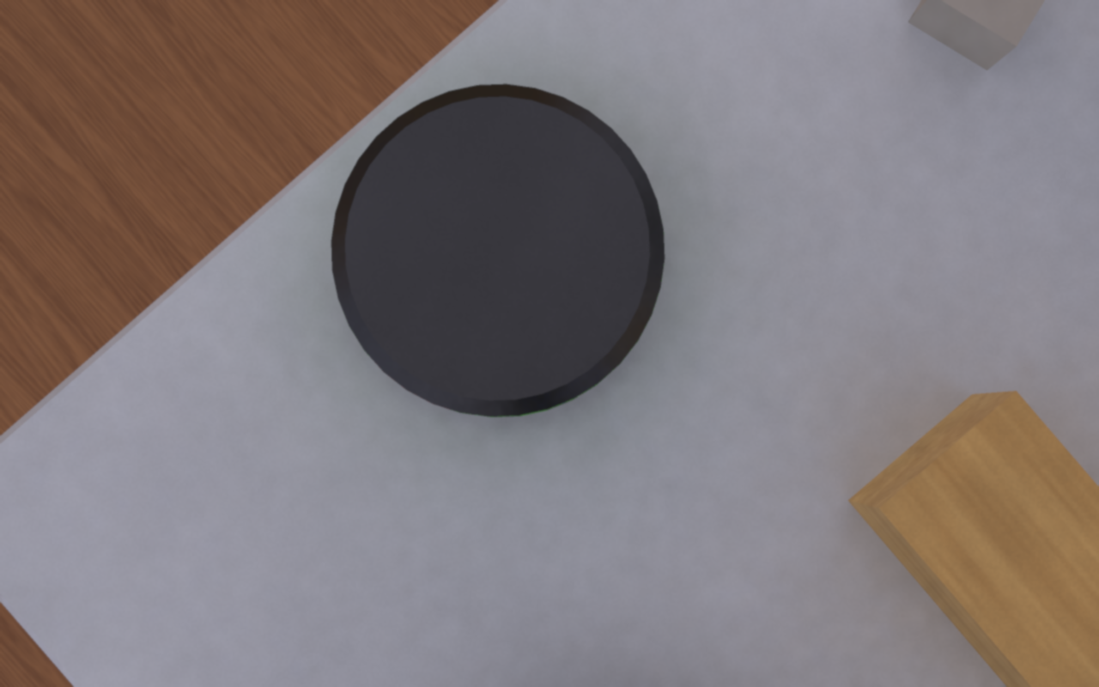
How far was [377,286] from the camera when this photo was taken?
18.17 inches

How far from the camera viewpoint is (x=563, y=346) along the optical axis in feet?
1.512

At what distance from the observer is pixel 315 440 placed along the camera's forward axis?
0.495 m

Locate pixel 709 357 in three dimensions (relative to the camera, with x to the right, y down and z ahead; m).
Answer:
(0.043, 0.004, 0.496)

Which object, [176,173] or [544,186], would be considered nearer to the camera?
[544,186]

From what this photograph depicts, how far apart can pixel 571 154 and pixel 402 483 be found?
102mm

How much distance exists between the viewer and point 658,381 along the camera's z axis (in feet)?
1.626

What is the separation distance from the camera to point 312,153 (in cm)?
130.8

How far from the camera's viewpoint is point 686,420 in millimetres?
495

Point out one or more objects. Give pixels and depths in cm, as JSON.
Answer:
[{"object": "can", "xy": [497, 250], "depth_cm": 46.2}]

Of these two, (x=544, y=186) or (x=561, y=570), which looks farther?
(x=561, y=570)

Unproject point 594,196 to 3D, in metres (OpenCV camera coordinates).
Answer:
(0.011, -0.037, 0.463)

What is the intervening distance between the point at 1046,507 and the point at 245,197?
93.5cm

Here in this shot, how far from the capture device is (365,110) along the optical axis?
1.309 meters

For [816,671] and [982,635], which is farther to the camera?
[816,671]

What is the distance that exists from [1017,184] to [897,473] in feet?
0.293

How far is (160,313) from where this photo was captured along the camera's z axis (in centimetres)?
49.6
